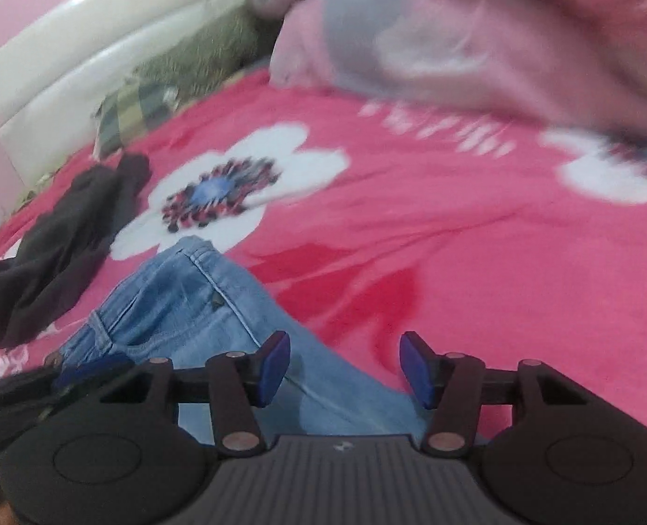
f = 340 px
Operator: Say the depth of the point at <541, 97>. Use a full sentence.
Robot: Seen from the camera, the point at <541, 97> lies at a depth of 0.255 metres.
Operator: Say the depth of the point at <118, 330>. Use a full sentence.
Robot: Seen from the camera, the point at <118, 330> lies at a depth of 0.227 metres.
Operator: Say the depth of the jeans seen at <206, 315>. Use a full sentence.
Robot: Seen from the camera, the jeans seen at <206, 315> lies at a depth of 0.212 metres.
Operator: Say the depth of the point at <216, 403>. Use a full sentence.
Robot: Seen from the camera, the point at <216, 403> lies at a depth of 0.071 metres.
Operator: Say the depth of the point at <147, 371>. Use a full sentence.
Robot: Seen from the camera, the point at <147, 371> lies at a depth of 0.082 metres.
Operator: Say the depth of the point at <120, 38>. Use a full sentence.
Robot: Seen from the camera, the point at <120, 38> lies at a depth of 0.624 metres.
